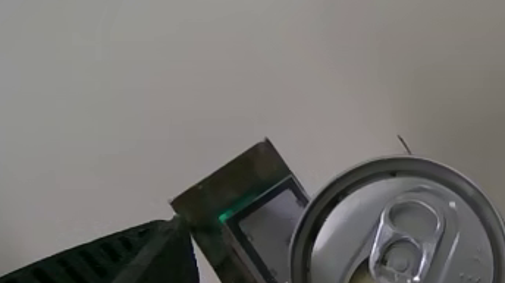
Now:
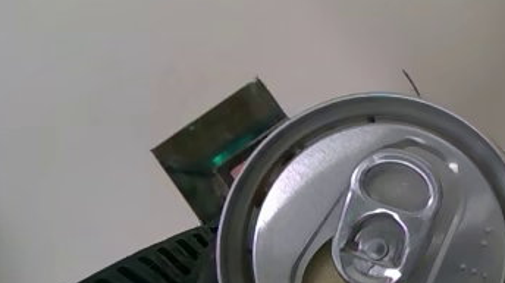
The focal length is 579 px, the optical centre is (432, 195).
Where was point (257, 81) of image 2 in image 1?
[266, 141]
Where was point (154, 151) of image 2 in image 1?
[172, 204]
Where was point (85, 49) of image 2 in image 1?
[109, 115]
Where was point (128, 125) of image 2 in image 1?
[144, 183]
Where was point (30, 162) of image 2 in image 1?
[52, 217]
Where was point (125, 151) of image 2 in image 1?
[140, 207]
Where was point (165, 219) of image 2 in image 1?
hidden
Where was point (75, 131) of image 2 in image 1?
[95, 189]
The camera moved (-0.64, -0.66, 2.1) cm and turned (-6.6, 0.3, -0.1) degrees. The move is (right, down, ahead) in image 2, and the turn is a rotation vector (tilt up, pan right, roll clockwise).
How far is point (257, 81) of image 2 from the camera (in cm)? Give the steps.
Same point in image 1: (266, 141)
Lens distortion: small
Corrected for the turn = (266, 141) rotated by (6.6, -0.3, 0.1) degrees = (260, 72)
Disparity in y = 72 - 81 = -9 px, too small to triangulate
Depth by eye ≈ 26.5 cm
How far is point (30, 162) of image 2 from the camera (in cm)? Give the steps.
Same point in image 1: (52, 217)
Lens distortion: too large to triangulate
Depth by eye ≈ 26.0 cm
